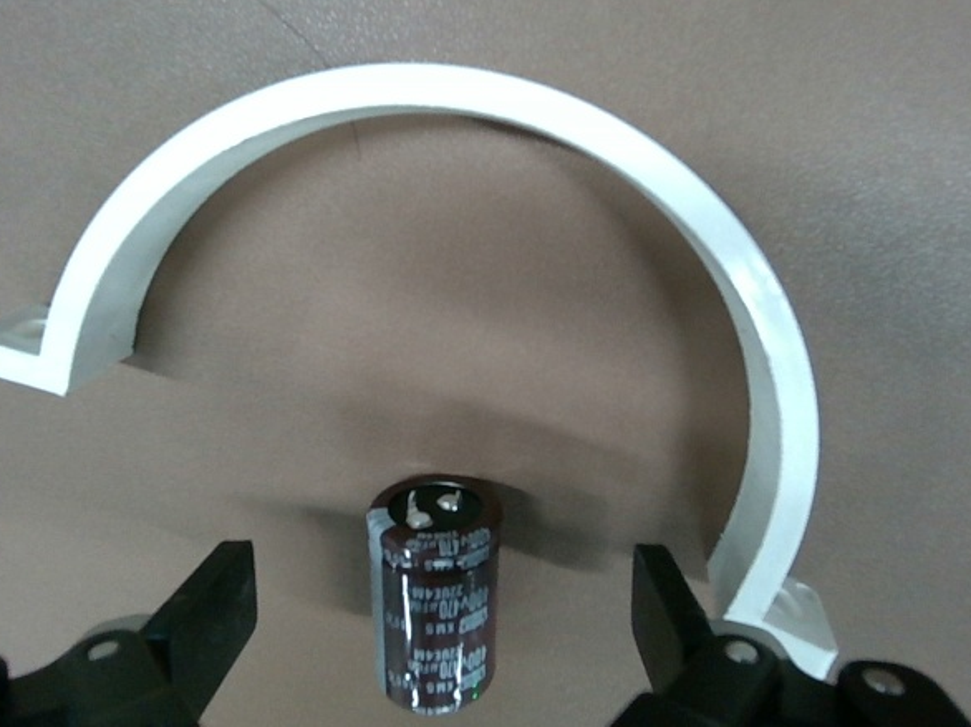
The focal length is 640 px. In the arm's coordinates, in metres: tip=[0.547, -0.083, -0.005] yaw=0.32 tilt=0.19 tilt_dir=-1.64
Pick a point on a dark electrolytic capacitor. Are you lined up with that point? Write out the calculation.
Dark electrolytic capacitor: at (433, 524)
Spot straight below the gripper: (443, 579)
Gap right in the image ≈ 0.001 m
Gap up in the image ≈ 0.027 m
Image right, in the arm's axes = (cos(yaw), sin(yaw)) = (cos(0.32), sin(0.32)) = (0.949, 0.315)
Image up, in the arm's axes = (-sin(yaw), cos(yaw)) = (-0.315, 0.949)
Move = gap right · image right + gap up · image up = 0.001 · (0.949, 0.315) + 0.027 · (-0.315, 0.949) = (-0.008, 0.026) m
New position = tip + move = (0.547, -0.083) + (-0.008, 0.026) = (0.539, -0.057) m
Length of the move = √((-0.008)² + 0.026²) = 0.027 m
Lined up (within 0.02 m)? 0.027 ≥ 0.02, so no
